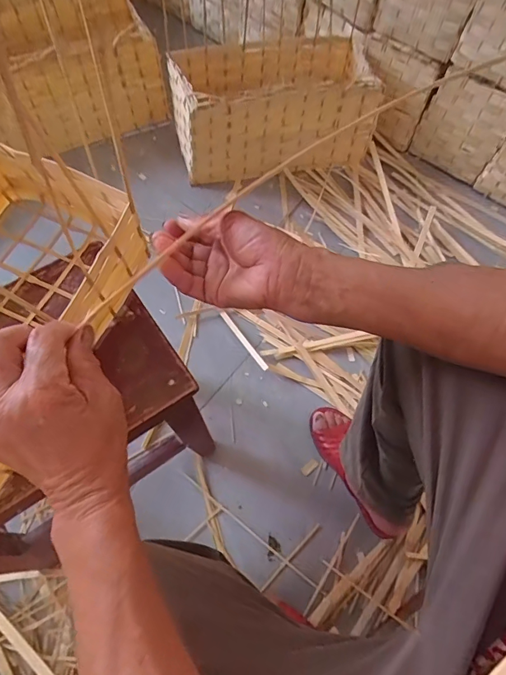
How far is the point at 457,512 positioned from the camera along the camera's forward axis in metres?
0.335

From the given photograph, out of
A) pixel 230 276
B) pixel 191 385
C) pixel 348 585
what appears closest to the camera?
pixel 230 276

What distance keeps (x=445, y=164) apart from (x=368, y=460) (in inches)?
30.67

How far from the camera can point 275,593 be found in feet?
2.202

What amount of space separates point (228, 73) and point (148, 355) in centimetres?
88.5

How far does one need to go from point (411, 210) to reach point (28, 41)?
39.49 inches

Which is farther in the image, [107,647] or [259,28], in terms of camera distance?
[259,28]

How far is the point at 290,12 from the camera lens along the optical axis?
1094 mm

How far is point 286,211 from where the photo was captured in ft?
3.255

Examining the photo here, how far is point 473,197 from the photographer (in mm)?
992

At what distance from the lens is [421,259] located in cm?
89.3

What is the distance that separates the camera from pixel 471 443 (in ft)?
1.106

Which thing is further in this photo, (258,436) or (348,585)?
(258,436)

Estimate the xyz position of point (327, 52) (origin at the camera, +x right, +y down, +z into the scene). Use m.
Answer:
(0.177, -0.674, 1.012)

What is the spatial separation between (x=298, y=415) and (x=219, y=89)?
82.8cm

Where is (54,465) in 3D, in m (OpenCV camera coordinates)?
(-0.126, 0.081, 0.271)

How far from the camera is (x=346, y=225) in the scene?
97.4cm

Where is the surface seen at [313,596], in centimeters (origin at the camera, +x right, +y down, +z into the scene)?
(9.5, 40.7, 67.0)

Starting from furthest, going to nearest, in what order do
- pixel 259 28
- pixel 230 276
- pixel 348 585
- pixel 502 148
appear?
pixel 259 28 > pixel 502 148 > pixel 348 585 > pixel 230 276

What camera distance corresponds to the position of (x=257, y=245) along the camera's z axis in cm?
33.6

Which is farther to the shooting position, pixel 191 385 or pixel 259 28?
pixel 259 28

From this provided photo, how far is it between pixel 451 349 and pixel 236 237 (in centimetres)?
18.7

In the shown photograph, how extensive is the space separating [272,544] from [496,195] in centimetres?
88.3
